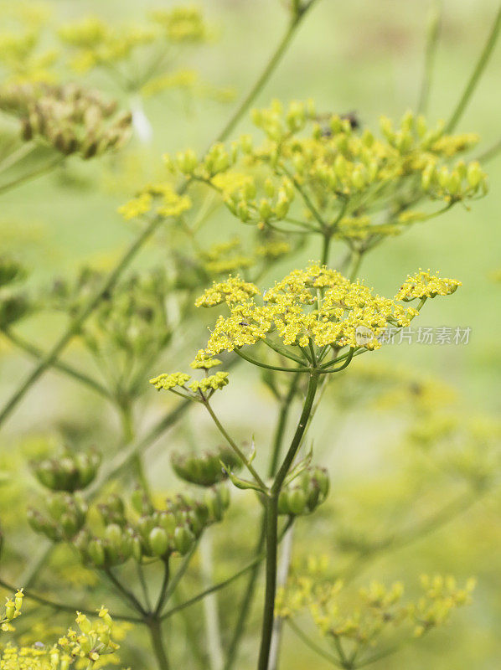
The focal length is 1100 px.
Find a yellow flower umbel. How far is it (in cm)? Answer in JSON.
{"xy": [308, 316], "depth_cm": 23.6}
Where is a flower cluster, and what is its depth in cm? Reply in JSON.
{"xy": [337, 173], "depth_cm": 29.7}
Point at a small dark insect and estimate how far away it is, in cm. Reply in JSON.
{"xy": [344, 116], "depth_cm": 35.2}
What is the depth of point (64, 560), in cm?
39.3
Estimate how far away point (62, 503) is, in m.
0.291
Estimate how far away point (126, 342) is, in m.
0.350
